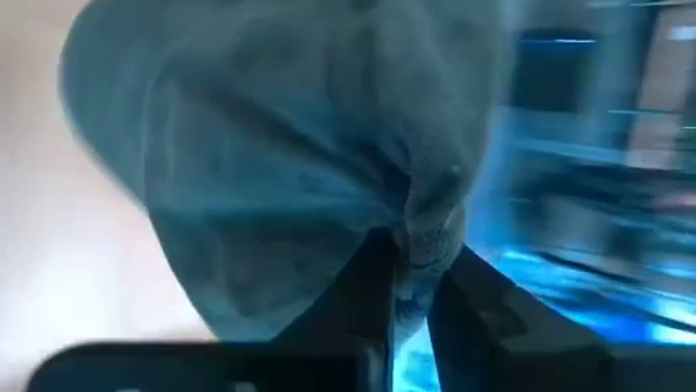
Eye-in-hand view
What's the z-distance of pixel (689,247) from the camera?
1. 272.7 centimeters 2. 153.5 centimeters
Answer: 1
Estimate the camera's range to pixel (86,369).
1. 3.6 centimeters 2. 2.4 centimeters
Answer: 1
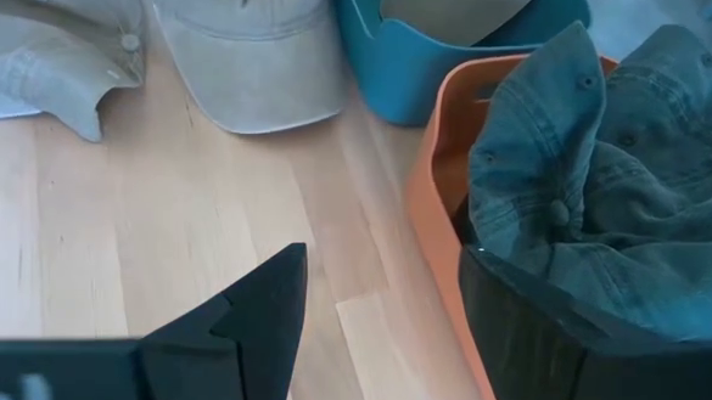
What's the z-distance of pixel (450,139) from the camera?
1. 22.4 centimeters 2. 33.4 centimeters
Answer: 2
Estimate the camera's range to pixel (416,274).
1. 32.2 centimeters 2. 52.2 centimeters
Answer: 1
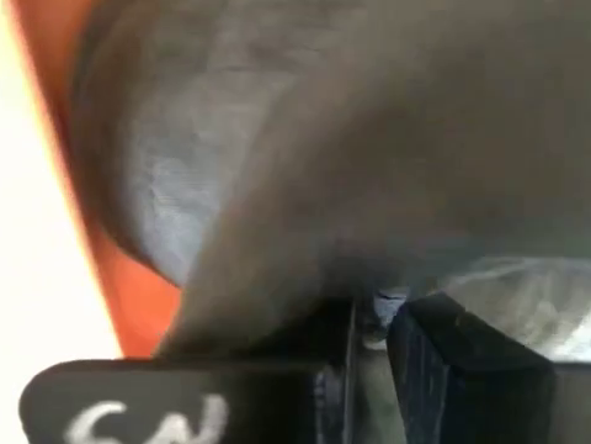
What's the z-distance of pixel (321,210) from the camera?
1. 9.5 centimeters 2. 14.8 centimeters 3. 23.2 centimeters 4. 6.1 centimeters
Answer: 1
Estimate the camera's range to pixel (177,42).
1. 7.3 centimeters 2. 11.4 centimeters
Answer: 2
